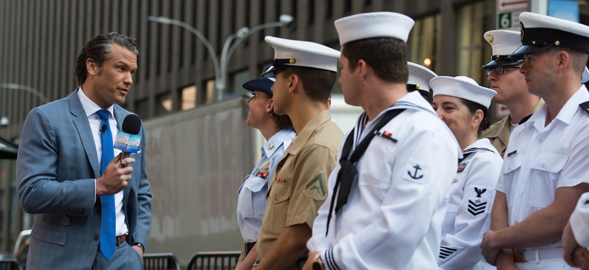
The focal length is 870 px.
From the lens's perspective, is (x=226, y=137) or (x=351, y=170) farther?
(x=226, y=137)

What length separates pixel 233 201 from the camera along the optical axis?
13.0m

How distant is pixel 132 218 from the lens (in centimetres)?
522

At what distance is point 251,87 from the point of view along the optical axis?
5.65 m

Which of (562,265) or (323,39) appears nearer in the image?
(562,265)

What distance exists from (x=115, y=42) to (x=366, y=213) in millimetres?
2384

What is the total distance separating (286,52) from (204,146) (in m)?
9.43

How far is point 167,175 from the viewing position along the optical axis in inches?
581

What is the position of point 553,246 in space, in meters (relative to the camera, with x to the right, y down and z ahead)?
(1.15, 0.50, 3.89)

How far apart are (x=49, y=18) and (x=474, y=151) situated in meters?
66.7

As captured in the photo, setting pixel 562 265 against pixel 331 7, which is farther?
pixel 331 7

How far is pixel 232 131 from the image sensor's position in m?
13.0

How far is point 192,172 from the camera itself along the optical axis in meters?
14.2

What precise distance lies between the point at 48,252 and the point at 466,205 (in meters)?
2.31

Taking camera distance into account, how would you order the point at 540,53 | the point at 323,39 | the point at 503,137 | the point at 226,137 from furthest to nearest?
the point at 323,39
the point at 226,137
the point at 503,137
the point at 540,53

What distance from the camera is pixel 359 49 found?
364 cm

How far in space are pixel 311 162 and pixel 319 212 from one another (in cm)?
45

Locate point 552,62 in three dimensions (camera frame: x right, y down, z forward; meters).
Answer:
(1.19, -0.34, 4.03)

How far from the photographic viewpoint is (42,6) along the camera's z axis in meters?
69.8

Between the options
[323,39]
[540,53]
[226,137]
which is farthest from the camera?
[323,39]

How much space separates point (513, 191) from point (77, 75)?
8.82 feet

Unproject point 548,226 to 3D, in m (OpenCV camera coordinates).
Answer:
(1.09, 0.39, 3.76)

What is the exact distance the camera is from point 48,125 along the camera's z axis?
4812mm
